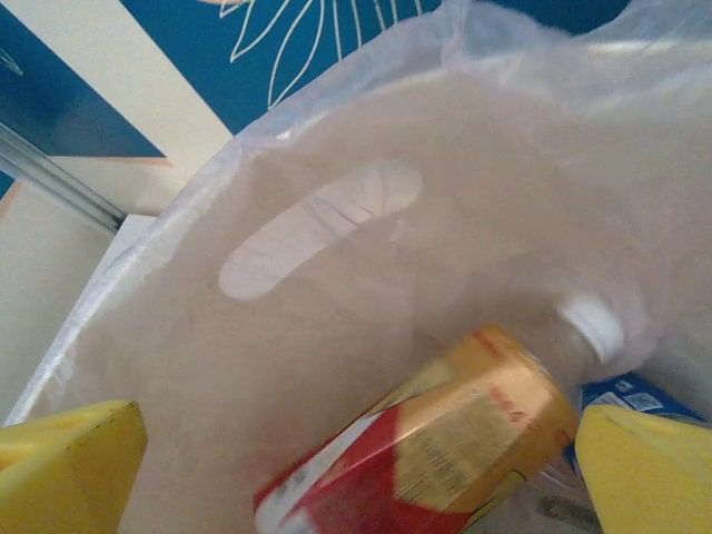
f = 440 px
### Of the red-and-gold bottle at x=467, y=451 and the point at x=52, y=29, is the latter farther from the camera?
Yes

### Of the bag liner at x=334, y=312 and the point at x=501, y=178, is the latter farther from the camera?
No

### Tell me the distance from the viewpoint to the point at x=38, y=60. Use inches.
15.4 in

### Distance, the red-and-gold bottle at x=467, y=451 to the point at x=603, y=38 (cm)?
15.0 cm

